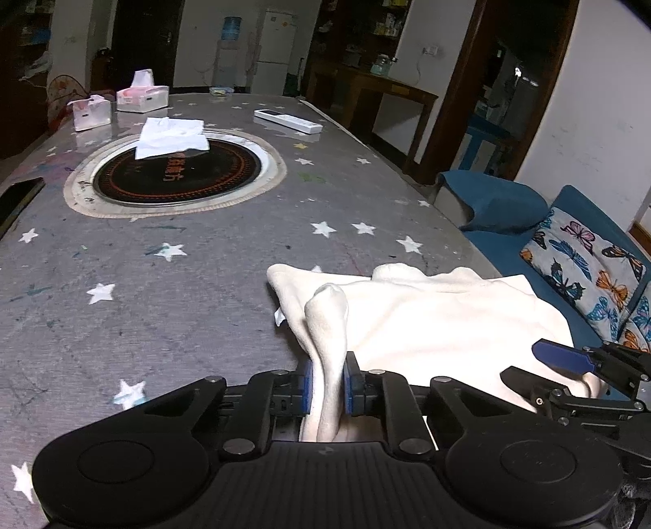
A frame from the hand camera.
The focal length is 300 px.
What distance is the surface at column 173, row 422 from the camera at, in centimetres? roughly 6.4 centimetres
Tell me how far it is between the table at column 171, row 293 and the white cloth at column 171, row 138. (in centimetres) roughly 35.1 centimetres
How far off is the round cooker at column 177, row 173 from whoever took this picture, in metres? roughly 0.334 metres
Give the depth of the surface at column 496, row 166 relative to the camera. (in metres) roughly 2.880 metres
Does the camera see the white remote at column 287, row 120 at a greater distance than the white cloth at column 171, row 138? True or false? true
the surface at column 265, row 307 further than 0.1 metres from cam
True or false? true
